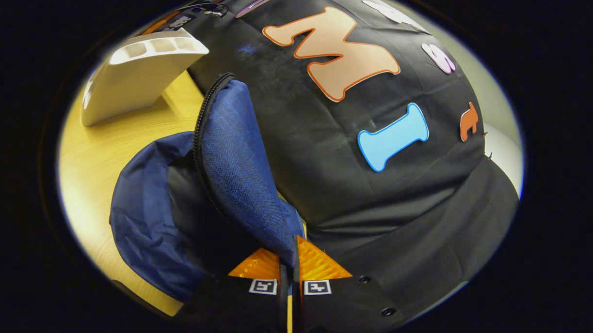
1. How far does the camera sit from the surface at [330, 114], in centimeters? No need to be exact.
42 centimeters
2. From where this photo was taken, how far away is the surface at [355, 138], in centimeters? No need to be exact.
44 centimeters
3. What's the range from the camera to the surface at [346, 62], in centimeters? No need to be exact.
33 centimeters
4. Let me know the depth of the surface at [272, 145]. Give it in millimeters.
470 millimeters
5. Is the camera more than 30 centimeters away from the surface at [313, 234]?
yes
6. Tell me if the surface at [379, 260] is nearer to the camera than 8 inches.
no
